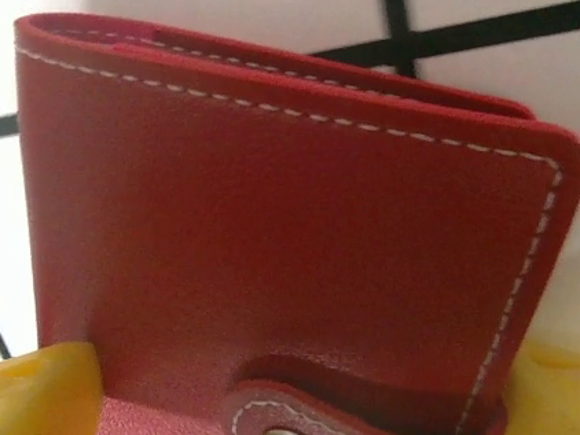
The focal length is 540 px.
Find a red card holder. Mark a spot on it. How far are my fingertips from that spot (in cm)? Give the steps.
Where the fingertips would meet: pixel (283, 367), depth ~ 9.3 cm
Red card holder: pixel (301, 244), depth ~ 6.8 cm
Ahead = object depth - fingertip depth = 6.8 - 9.3 = -2.5 cm
Right of the fingertips ~ 0.2 cm
Down from the fingertips ~ -2.5 cm
Distance = sqrt(ahead**2 + right**2 + down**2) = sqrt((-2.5)**2 + 0.2**2 + (-2.5)**2) = 3.5 cm
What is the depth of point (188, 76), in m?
0.063
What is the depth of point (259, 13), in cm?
8.1
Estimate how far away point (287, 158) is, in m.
0.064
